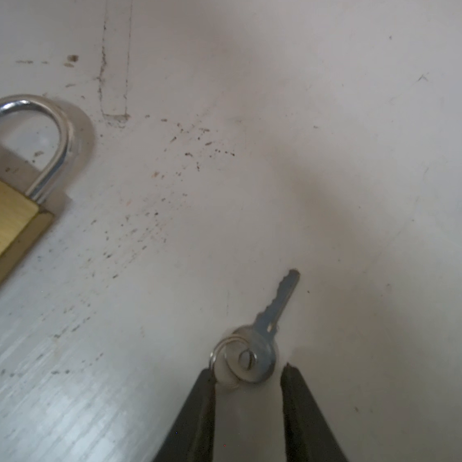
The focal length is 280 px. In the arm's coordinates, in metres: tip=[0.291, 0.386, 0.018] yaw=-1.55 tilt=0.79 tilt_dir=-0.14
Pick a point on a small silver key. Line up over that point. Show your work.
Small silver key: pixel (265, 333)
Where the gripper would land: (243, 380)
Gap right in the image ≈ 0.009 m
Gap up in the image ≈ 0.015 m
Image right, in the arm's axes = (cos(yaw), sin(yaw)) = (cos(-1.55), sin(-1.55)) = (0.021, -1.000)
Image up, in the arm's axes = (-sin(yaw), cos(yaw)) = (1.000, 0.021)
Move = gap right × image right + gap up × image up = 0.009 × (0.021, -1.000) + 0.015 × (1.000, 0.021) = (0.015, -0.009) m
New position = tip + move = (0.291, 0.386) + (0.015, -0.009) = (0.306, 0.377) m
Length of the move = √(0.015² + (-0.009)²) = 0.017 m
Lined up to begin with (within 0.02 m)? 0.017 < 0.02, so yes
